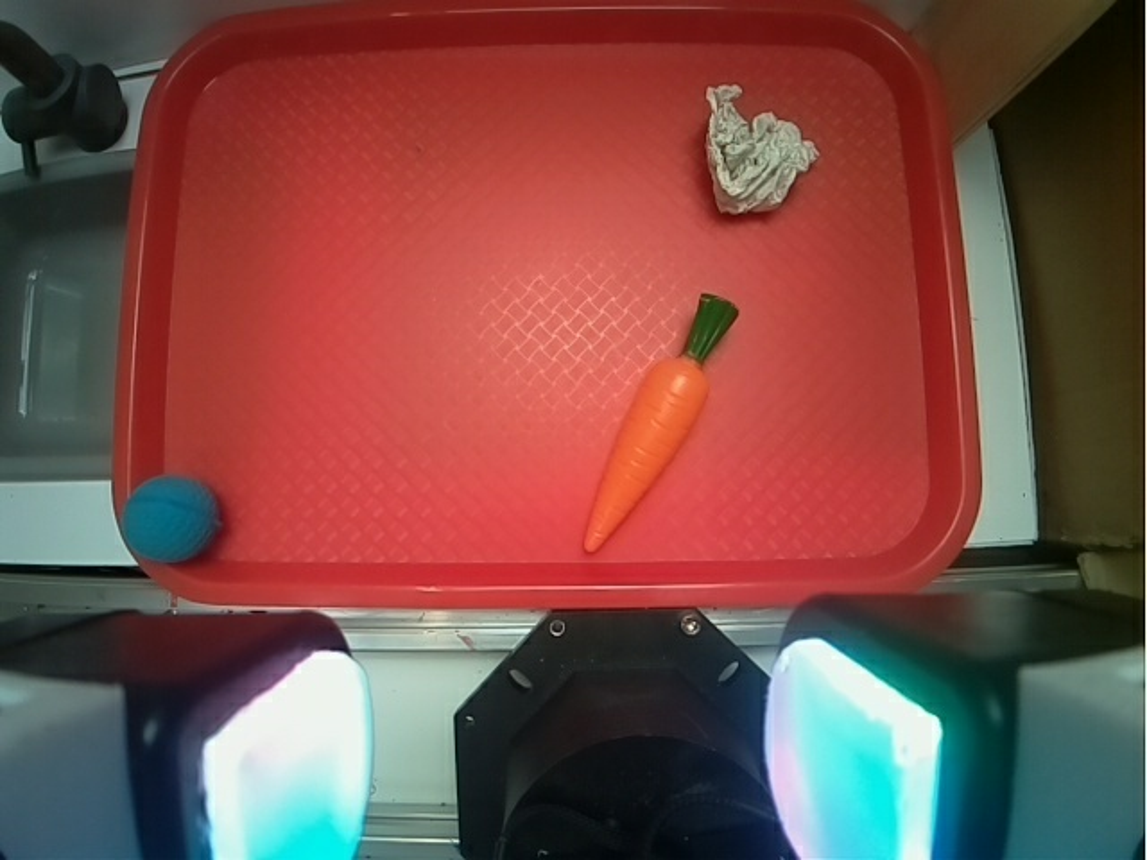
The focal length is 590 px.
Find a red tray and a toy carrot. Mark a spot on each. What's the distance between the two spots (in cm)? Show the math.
Red tray: at (538, 577), depth ≈ 27.2 cm
Toy carrot: at (653, 430), depth ≈ 27.6 cm
Gap across the image ≈ 8.6 cm
Depth gap = 27.6 - 27.2 = 0.4 cm
Straight-line distance = √(gap across the image² + depth gap²) = √(8.6² + 0.4²) = 8.6 cm
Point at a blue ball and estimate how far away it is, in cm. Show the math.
Location: (172, 520)
Edge pixels: (170, 477), (170, 563)
Apparent span = 563 - 477 = 86 px
Physical span ≈ 4.0 cm
Depth = focal length · physical span / apparent span = 590 · 4.0 / 86 = 27.4 cm
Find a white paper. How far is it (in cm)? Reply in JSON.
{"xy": [755, 151], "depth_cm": 28.3}
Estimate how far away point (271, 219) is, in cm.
30.3
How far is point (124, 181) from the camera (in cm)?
31.8
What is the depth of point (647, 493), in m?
0.286
